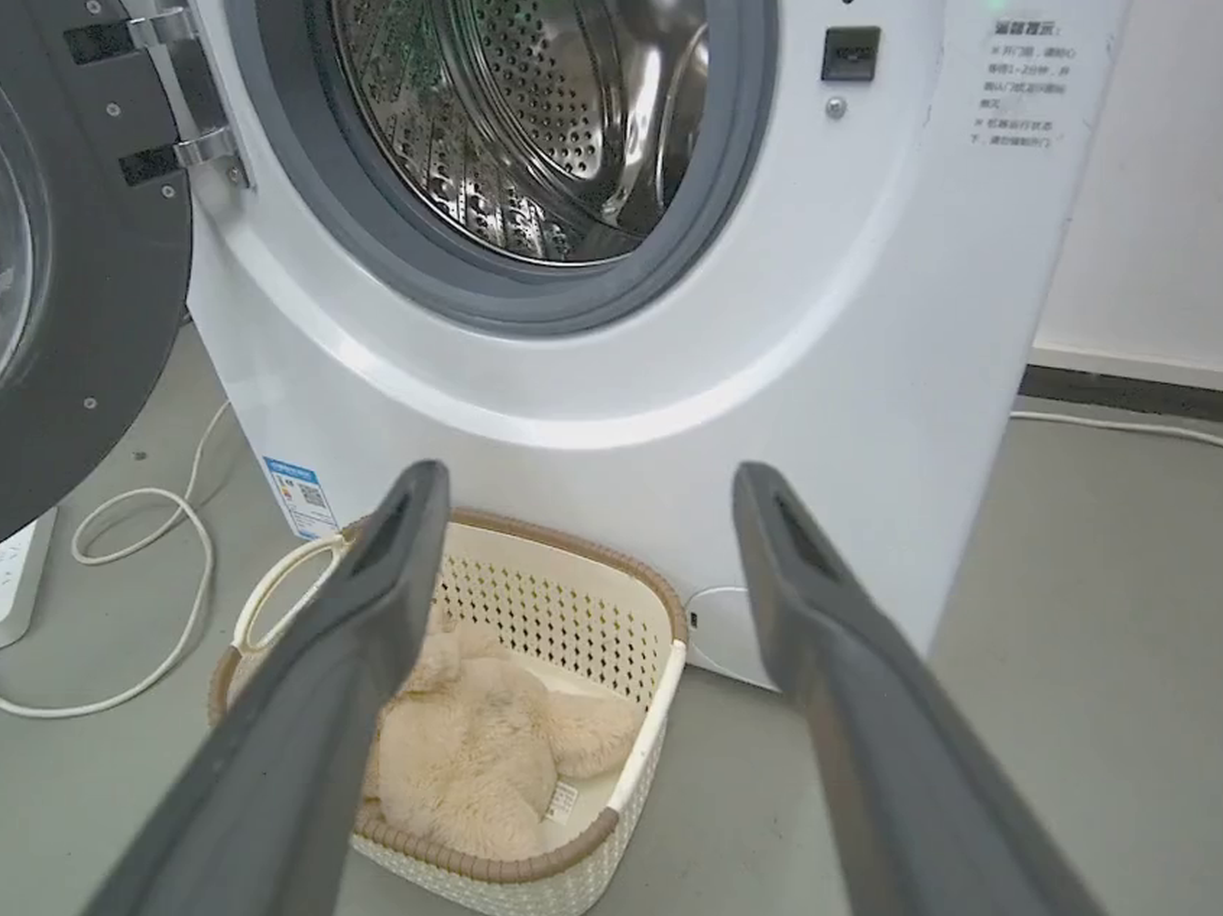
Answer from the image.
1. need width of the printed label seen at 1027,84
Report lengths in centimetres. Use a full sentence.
Edge to edge, the printed label seen at 1027,84 spans 3.2cm.
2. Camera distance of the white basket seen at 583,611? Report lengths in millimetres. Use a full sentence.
The distance between the lens and the white basket seen at 583,611 is 568mm.
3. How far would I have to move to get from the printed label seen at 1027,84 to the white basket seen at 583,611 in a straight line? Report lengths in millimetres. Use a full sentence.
In the real scene, the printed label seen at 1027,84 and the white basket seen at 583,611 are separated by 440mm, point to point.
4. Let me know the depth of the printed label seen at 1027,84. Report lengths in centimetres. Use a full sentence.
The printed label seen at 1027,84 appears at a camera distance of 26.7cm.
